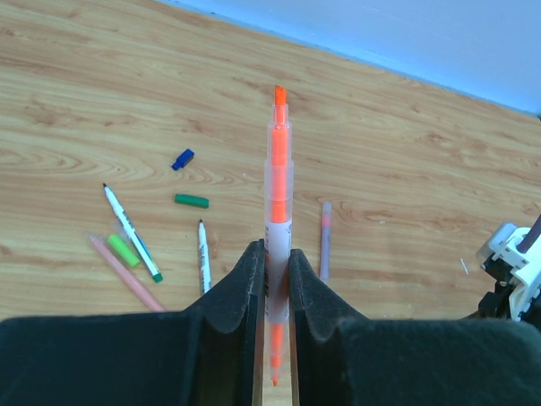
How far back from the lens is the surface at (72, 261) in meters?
0.372 m

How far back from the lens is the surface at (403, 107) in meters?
0.679 m

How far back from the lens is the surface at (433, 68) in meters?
0.746 m

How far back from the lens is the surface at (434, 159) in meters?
0.640 m

